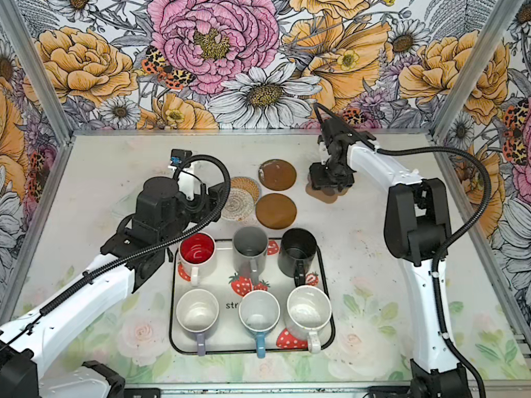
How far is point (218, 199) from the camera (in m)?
0.726
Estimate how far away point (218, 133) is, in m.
1.296
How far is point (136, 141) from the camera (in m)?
1.239
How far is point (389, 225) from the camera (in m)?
0.683
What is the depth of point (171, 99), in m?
1.191
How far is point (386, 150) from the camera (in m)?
0.759
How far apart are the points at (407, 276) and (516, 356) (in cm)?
38.0
